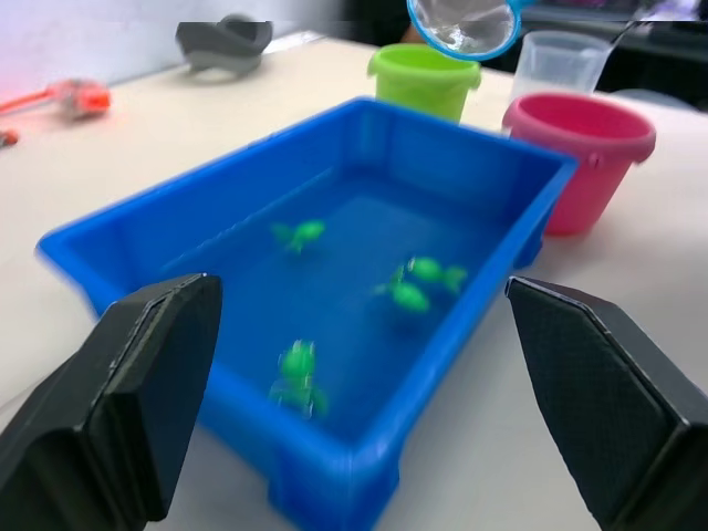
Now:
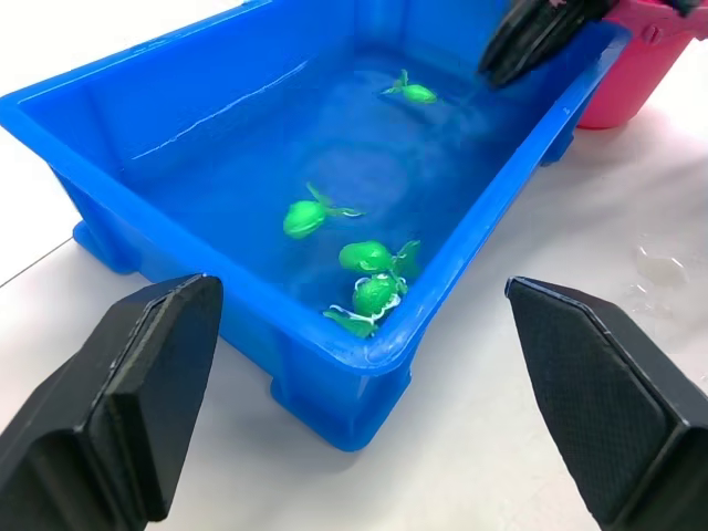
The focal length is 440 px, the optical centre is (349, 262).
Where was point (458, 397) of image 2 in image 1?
[448, 496]
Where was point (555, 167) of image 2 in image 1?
[529, 269]
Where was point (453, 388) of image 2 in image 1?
[442, 487]
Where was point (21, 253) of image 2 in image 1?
[39, 363]
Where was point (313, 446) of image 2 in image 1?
out of view
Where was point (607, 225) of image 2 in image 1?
hidden
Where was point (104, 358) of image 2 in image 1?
on the gripper
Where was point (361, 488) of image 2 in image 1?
out of view
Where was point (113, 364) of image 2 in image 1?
on the gripper
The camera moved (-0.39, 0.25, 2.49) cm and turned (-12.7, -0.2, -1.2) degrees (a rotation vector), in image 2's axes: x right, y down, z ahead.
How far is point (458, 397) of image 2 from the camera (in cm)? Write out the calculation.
In image 1: (448, 496)
Lens distortion: small
Corrected for the turn = (448, 496) rotated by (12.7, 0.2, 1.2) degrees = (438, 384)
Disparity in x = 438 - 458 = -20 px
Pixels from centre = 438 - 349 = 89 px
Depth = (focal length * move right - pixels from centre * move ahead) / disparity = (440 * (-0.39) - 89 * 2.49) / (-20) = (-171.6 - 221.61) / (-20) = -393.21 / (-20) = 19.7 cm
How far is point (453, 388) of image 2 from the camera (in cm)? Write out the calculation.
In image 1: (442, 487)
Lens distortion: small
Corrected for the turn = (442, 487) rotated by (12.7, 0.2, 1.2) degrees = (433, 377)
Disparity in x = 433 - 453 = -20 px
Pixels from centre = 433 - 349 = 84 px
Depth = (focal length * move right - pixels from centre * move ahead) / disparity = (440 * (-0.39) - 84 * 2.49) / (-20) = (-171.6 - 209.16) / (-20) = -380.76 / (-20) = 19.0 cm
